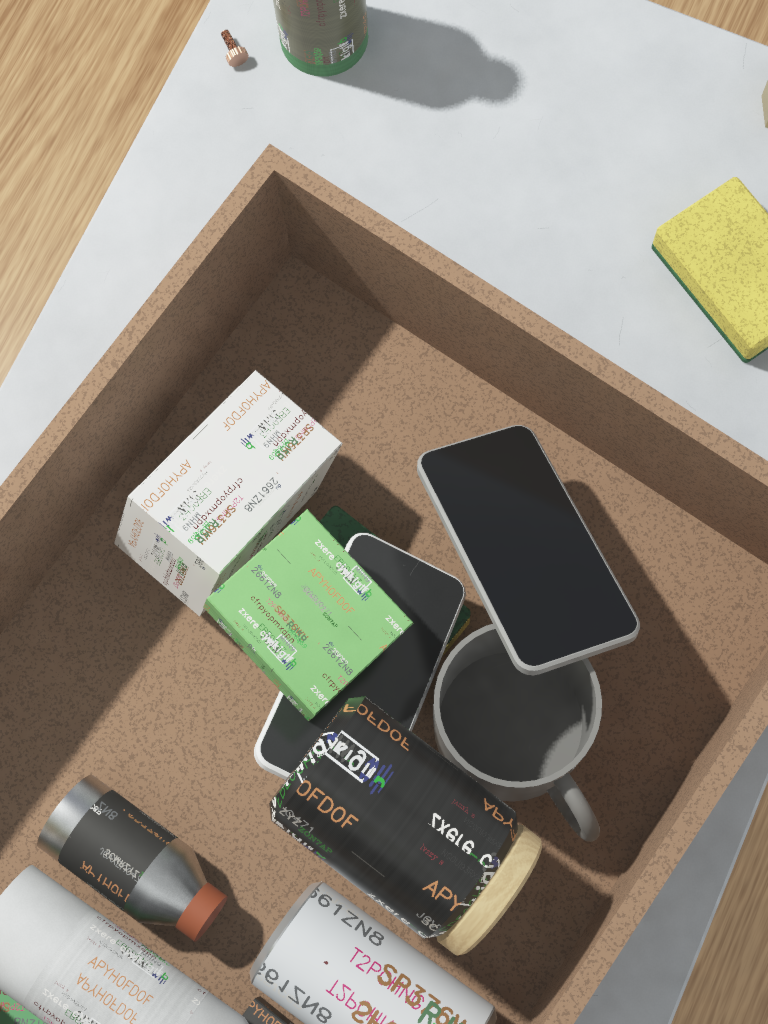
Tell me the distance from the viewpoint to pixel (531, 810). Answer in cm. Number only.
93

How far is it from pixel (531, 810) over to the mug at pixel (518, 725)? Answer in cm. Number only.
5

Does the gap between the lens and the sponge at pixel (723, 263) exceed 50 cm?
yes

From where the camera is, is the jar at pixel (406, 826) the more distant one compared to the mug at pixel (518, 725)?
no

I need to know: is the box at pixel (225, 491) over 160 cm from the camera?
no

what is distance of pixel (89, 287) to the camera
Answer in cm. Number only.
102

